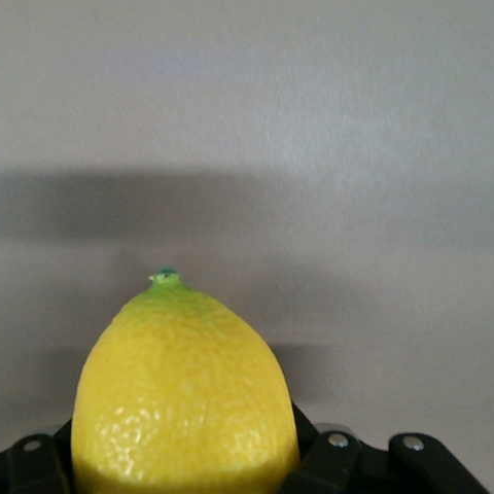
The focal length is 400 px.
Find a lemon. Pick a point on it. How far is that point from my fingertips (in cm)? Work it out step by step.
Where the fingertips would meet: at (194, 393), depth ≈ 16.4 cm
Lemon: at (182, 406), depth ≈ 8.8 cm
Ahead = object depth − fingertip depth = 8.8 − 16.4 = -7.6 cm
Right of the fingertips ≈ 0.2 cm
Down from the fingertips ≈ -2.5 cm
Distance = √(ahead² + right² + down²) = √((-7.6)² + 0.2² + (-2.5)²) = 8.0 cm
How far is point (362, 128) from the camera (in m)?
0.153
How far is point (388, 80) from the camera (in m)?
0.149
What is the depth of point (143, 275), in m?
0.165
